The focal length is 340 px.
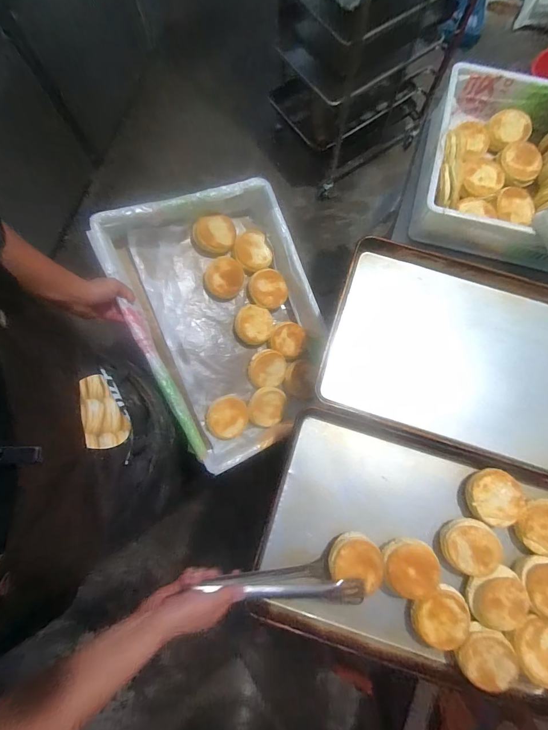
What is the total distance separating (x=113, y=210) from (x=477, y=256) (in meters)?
0.81

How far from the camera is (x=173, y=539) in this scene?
1.49 meters

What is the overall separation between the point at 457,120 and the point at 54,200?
159.7 cm

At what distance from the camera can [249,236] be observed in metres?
0.87

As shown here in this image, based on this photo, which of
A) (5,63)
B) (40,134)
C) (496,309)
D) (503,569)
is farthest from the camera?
(40,134)

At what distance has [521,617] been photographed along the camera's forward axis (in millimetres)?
595

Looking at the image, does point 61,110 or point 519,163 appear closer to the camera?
point 519,163

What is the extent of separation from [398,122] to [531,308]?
1.37 meters

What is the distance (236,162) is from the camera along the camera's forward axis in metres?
1.85

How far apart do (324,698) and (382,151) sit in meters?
2.46

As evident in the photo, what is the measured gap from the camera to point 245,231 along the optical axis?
2.909ft

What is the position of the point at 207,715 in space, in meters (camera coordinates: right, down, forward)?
(-0.251, 1.321, 1.289)

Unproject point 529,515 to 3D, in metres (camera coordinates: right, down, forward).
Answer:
(0.487, 0.286, 0.642)

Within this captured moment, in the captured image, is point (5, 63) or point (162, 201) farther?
point (5, 63)

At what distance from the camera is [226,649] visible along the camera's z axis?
142.5cm

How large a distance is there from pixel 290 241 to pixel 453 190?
0.36 m

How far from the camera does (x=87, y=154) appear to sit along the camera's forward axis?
1590 mm

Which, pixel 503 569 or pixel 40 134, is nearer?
pixel 503 569

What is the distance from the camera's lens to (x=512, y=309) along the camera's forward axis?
2.481ft

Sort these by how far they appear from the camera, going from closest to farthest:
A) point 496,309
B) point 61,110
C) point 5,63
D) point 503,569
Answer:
1. point 503,569
2. point 496,309
3. point 5,63
4. point 61,110

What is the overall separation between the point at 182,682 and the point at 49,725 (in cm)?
131.4

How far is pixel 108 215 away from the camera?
0.71 meters

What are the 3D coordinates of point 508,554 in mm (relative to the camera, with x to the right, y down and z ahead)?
(463, 374, 665)
